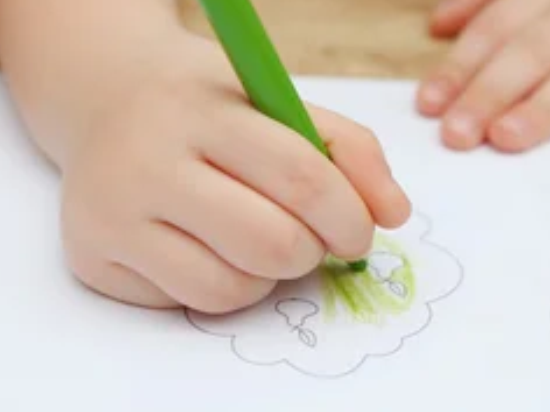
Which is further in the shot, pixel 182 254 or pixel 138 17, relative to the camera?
pixel 138 17

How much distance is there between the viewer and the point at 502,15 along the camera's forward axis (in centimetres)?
53

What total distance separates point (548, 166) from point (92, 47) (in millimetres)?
165

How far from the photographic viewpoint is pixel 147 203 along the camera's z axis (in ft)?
1.30

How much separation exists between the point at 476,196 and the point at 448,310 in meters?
0.06

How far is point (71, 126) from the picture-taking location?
1.48ft

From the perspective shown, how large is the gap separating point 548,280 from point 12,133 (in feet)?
0.64

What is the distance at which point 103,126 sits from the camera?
43cm

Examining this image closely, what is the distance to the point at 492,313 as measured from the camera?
400mm

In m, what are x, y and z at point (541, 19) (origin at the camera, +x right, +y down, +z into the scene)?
(0.11, -0.07, 0.53)

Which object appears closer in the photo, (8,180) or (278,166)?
(278,166)

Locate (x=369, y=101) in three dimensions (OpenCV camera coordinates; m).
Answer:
(0.04, -0.04, 0.50)

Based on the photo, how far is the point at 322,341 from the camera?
391mm

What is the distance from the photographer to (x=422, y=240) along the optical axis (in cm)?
43

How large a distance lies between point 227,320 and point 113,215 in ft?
0.15

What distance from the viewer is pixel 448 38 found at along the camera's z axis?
0.55 m

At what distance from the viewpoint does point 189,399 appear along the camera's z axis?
370 mm

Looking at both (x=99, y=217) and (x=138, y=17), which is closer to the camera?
(x=99, y=217)

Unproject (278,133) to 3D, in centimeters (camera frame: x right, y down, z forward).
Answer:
(0, -2, 38)

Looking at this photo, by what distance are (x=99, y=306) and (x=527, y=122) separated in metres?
0.17

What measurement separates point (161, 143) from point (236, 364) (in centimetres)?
7
